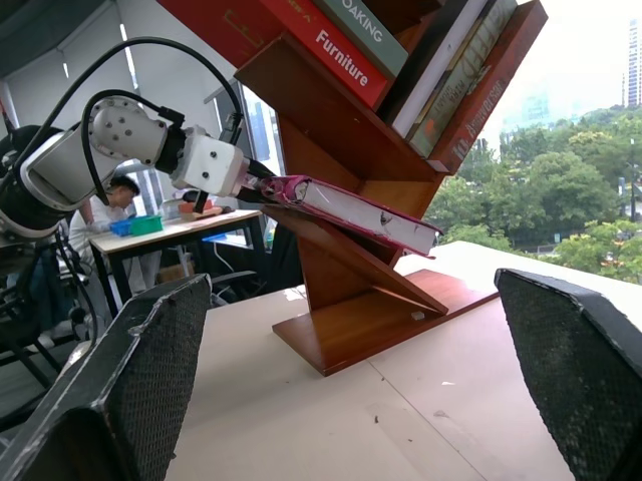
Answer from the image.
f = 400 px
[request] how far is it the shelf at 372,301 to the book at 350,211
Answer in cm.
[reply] My estimate is 25.3 cm.
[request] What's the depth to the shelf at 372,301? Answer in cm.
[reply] 60.4 cm, roughly.
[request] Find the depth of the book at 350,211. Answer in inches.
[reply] 15.2 in or so.
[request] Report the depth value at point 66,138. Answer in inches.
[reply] Close to 14.5 in.
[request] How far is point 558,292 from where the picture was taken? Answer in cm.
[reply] The camera is 7.6 cm from point 558,292.
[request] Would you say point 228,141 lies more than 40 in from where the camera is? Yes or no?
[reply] No.
